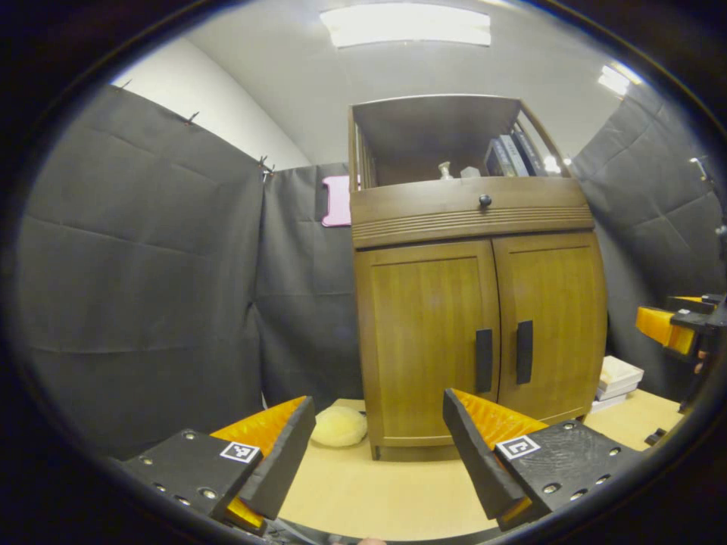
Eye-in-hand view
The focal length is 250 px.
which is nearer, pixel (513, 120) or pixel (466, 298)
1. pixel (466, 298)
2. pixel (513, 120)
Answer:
1.
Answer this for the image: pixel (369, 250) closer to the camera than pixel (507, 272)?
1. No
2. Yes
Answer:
1.
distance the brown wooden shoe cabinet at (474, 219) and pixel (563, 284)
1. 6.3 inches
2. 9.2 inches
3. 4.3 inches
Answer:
2.
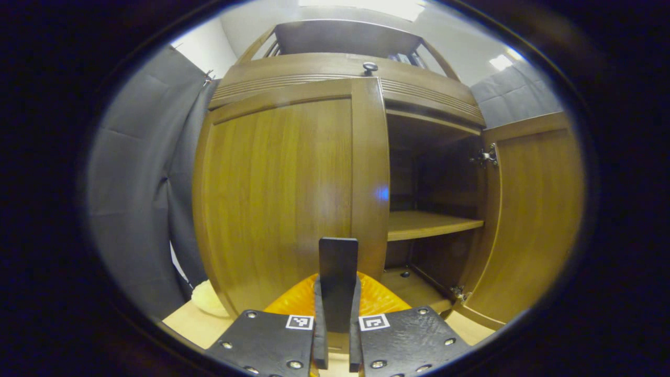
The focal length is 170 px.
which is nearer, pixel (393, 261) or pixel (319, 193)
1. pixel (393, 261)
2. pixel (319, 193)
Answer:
2.
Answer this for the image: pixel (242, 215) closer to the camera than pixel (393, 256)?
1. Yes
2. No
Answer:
1.
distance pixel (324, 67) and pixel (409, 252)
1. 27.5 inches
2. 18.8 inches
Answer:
1.
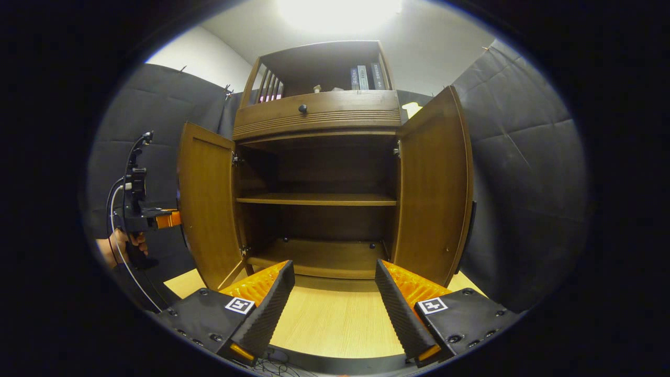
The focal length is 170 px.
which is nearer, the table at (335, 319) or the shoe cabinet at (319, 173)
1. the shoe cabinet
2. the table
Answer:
2.
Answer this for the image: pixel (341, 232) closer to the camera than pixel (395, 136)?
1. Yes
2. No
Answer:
2.
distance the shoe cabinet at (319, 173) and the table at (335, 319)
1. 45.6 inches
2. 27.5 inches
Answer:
2.
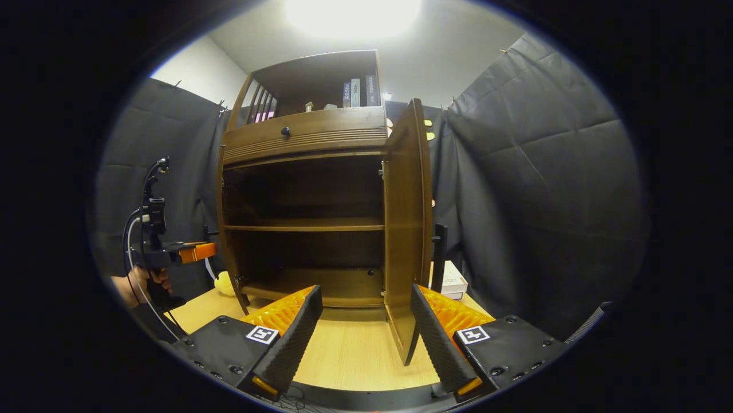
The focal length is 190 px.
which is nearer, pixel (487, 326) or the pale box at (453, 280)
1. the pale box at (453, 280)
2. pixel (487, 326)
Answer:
2.
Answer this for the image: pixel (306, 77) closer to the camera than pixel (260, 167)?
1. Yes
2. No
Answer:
2.
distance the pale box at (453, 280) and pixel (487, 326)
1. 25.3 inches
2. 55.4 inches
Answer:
1.
